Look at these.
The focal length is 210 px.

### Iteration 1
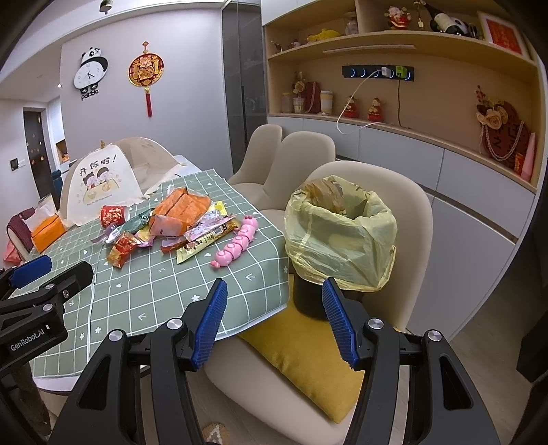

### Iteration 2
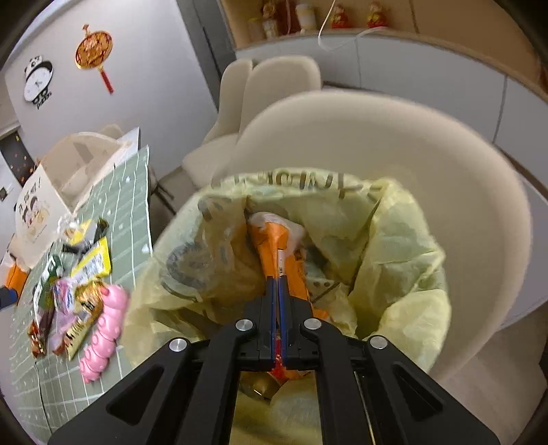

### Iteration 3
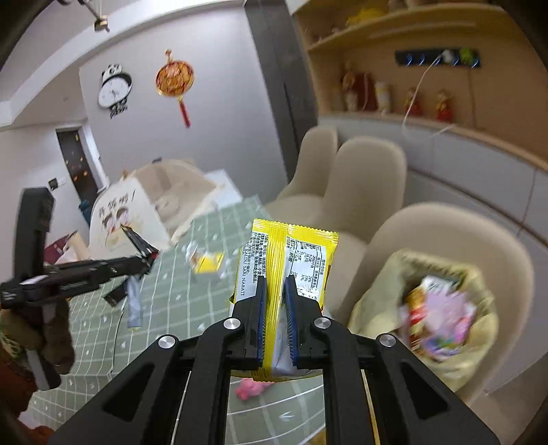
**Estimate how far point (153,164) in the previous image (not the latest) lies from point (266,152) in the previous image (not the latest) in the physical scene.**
The real-world distance between point (266,152) in the previous image (not the latest) and point (153,164) in the previous image (not the latest) is approximately 210.0 cm.

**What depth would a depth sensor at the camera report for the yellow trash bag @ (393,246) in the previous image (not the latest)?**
In camera coordinates, the yellow trash bag @ (393,246) in the previous image (not the latest) has a depth of 14.0 cm.

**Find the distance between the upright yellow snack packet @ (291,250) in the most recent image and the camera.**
The distance between the camera and the upright yellow snack packet @ (291,250) in the most recent image comes out to 13.7 cm.

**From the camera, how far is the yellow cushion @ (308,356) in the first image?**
The yellow cushion @ (308,356) in the first image is at a depth of 43.0 cm.

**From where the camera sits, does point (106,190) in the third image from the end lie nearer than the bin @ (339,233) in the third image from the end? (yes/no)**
no

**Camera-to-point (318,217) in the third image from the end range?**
The camera is separated from point (318,217) in the third image from the end by 37.9 cm.

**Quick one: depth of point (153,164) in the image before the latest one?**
Measured from the camera, point (153,164) in the image before the latest one is 182.3 cm away.

